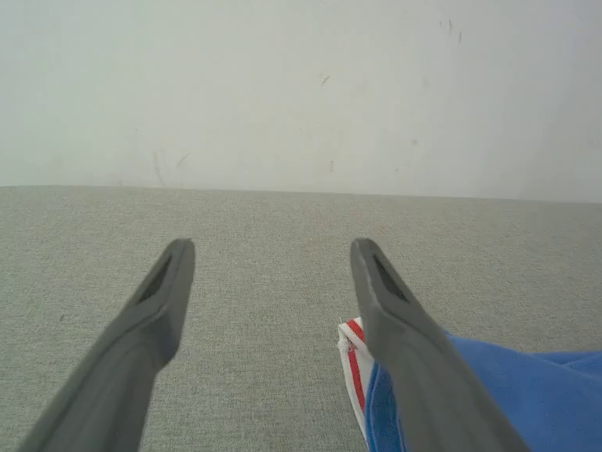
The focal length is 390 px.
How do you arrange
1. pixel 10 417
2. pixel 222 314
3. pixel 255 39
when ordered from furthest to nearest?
pixel 255 39 > pixel 222 314 > pixel 10 417

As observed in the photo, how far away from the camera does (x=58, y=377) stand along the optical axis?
224mm

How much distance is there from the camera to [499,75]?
56.8cm

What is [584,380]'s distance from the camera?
0.205 metres

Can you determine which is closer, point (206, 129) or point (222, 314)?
point (222, 314)

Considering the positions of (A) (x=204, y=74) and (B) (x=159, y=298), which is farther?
(A) (x=204, y=74)

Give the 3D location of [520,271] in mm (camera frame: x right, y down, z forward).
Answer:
(191, 39, 349)

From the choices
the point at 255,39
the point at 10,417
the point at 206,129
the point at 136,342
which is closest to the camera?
the point at 136,342

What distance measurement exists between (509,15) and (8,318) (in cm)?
65.7

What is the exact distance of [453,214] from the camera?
1.442 feet

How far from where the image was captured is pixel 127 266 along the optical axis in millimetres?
315

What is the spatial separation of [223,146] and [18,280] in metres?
0.343

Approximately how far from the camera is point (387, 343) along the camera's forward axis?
0.261 feet

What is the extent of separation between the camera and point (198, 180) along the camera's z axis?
603 millimetres

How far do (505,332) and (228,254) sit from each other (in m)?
0.221

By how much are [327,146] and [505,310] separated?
36.6 cm

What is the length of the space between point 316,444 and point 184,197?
1.001ft

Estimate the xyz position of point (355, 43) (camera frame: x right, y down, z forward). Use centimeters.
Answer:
(7.5, -24.9, 51.4)

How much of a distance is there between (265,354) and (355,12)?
0.443m

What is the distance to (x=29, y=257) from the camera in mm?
318

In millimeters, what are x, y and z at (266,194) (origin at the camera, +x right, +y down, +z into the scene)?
(-41, -37, 453)

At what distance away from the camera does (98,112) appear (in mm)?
522
